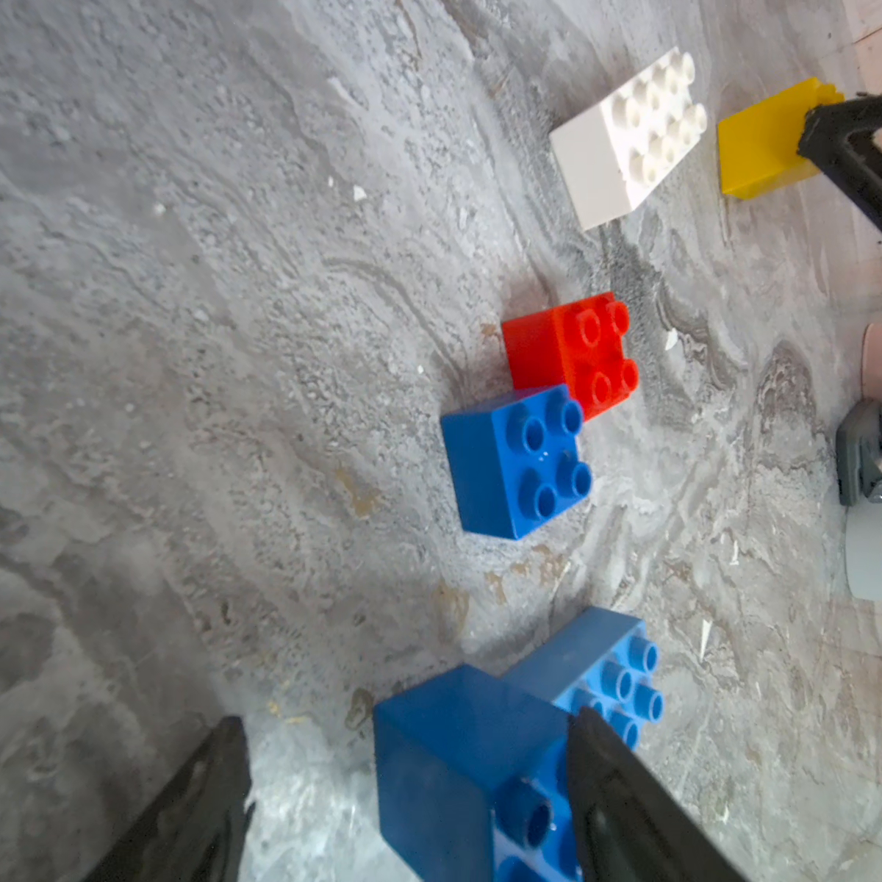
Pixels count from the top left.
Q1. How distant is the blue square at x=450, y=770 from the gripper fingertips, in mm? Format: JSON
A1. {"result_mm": 12}

